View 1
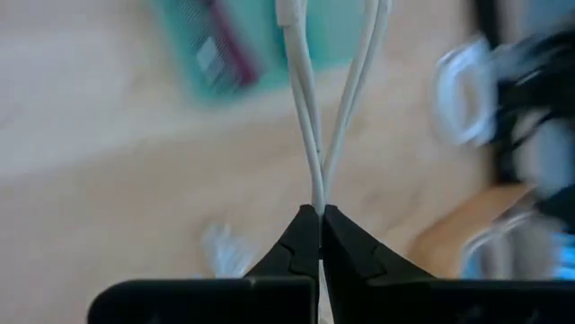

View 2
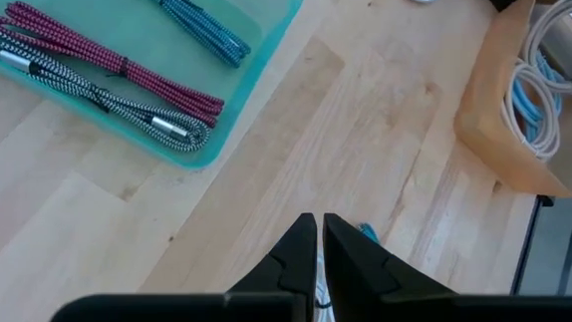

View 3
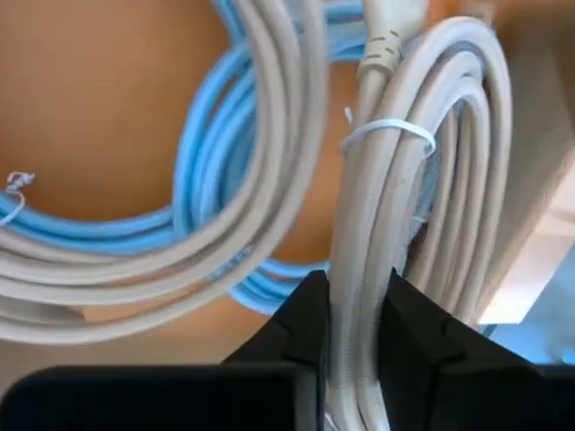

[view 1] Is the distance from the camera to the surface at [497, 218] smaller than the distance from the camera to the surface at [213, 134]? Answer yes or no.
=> No.
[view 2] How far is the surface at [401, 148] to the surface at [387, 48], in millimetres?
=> 126 mm.
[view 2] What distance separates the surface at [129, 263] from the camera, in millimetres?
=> 253 mm.
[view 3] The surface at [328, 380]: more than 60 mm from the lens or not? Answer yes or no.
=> Yes.
